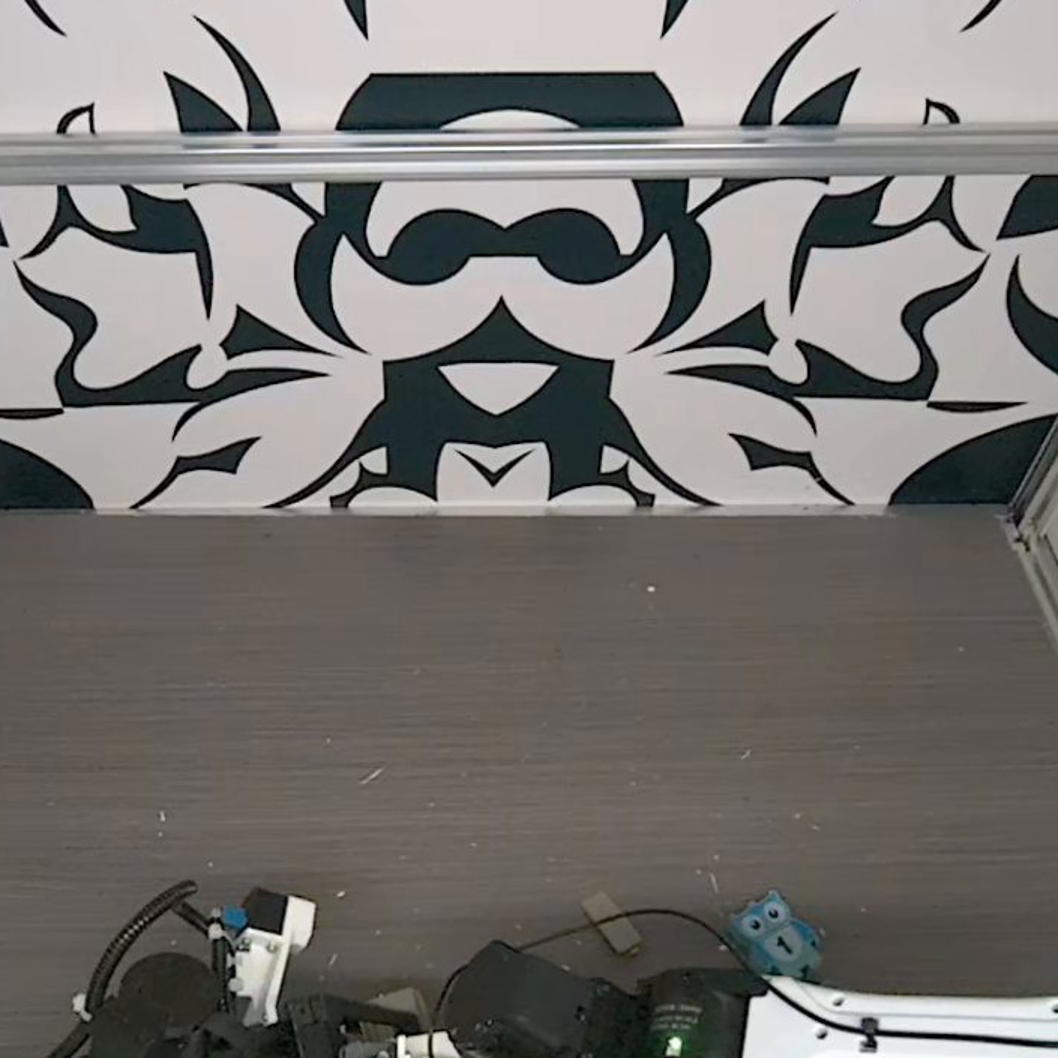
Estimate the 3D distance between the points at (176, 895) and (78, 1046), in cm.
10.5
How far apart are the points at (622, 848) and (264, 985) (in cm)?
36.0
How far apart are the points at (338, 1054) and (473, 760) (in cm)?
35.7
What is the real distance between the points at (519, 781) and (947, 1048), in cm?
55.6
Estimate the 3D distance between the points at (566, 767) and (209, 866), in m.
0.327
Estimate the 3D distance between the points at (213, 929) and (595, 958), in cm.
33.4
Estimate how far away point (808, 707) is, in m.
1.055
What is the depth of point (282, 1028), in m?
0.725
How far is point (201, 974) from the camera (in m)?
0.666
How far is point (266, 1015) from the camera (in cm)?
73.0
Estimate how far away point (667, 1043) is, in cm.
56.3
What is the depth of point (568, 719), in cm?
106.4
